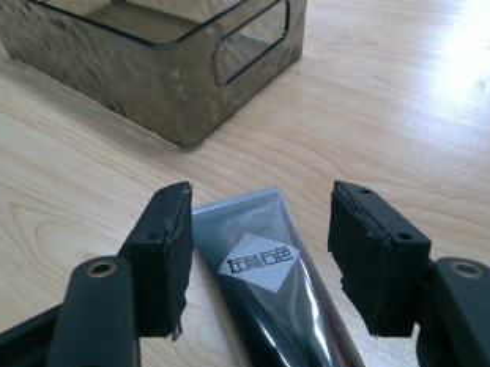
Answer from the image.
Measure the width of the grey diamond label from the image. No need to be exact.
3 centimetres.
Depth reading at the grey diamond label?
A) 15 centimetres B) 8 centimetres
A
